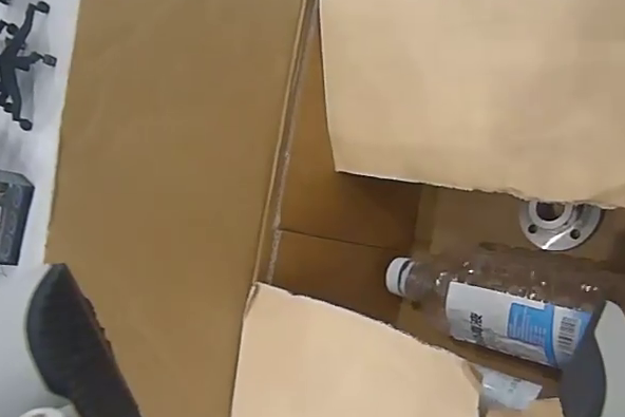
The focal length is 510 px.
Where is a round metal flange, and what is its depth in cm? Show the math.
Position in the image: (551, 225)
Opposite edges: (520, 223), (596, 229)
Size in the image = sqrt((596 - 520)**2 + (229 - 223)**2) = 76 px
Physical size ~ 5.0 cm
Distance from the camera = focal length * physical size / size in the image = 510 * 5.0 / 76 = 33.6 cm
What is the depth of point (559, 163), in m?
0.237
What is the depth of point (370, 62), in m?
0.291
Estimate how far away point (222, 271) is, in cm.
31.2
